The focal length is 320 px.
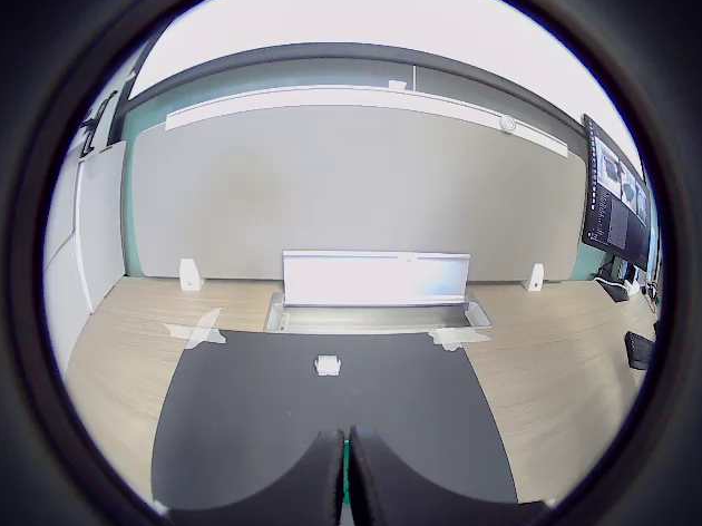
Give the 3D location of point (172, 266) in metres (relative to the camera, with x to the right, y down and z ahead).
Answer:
(-0.345, 0.005, 0.507)

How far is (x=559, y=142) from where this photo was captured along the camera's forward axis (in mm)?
418

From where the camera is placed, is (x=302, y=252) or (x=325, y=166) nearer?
(x=325, y=166)

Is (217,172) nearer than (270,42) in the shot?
No

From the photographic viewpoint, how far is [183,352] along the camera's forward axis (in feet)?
1.180

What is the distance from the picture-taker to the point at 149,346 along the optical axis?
35.5 cm

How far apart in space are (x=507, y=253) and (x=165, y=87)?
0.756 metres

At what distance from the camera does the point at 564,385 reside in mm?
298

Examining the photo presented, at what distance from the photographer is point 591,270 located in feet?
2.050

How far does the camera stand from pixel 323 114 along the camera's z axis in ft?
1.350

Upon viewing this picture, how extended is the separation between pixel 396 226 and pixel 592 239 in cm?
48.3

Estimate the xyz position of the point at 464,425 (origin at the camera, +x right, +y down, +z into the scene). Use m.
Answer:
(0.123, 0.176, 0.276)

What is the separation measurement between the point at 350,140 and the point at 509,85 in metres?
0.327

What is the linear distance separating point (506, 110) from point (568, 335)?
428 mm

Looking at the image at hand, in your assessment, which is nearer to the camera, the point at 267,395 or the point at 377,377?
the point at 267,395

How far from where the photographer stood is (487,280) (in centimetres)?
54.8

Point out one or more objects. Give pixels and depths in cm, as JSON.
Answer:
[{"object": "white terminal", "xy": [327, 366], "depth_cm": 36.3}]

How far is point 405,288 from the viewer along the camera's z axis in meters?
0.525
